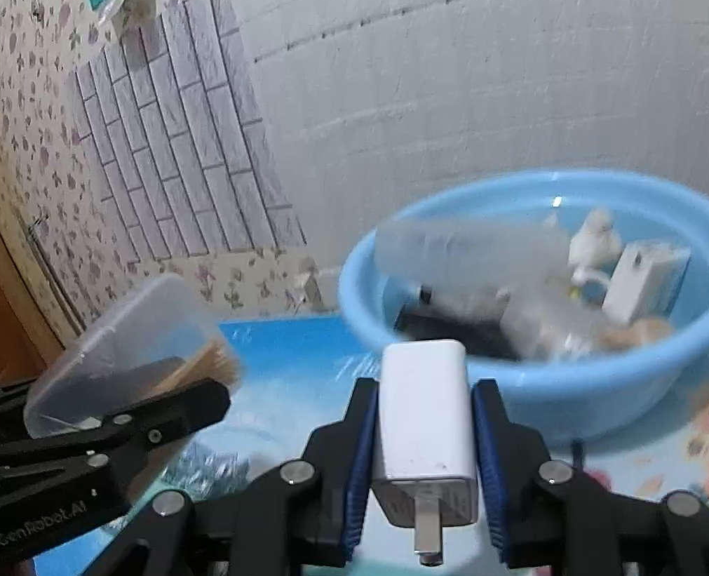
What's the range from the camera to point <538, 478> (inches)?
I'd say 2.8 in.
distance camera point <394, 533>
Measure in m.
It's about 0.200 m away.
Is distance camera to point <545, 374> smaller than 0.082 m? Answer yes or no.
No
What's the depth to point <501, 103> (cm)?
Point <501, 103> sits about 62.5 cm away.
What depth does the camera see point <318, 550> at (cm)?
6.6 cm or so.
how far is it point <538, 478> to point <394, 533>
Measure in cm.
It comes to 15.9 cm.
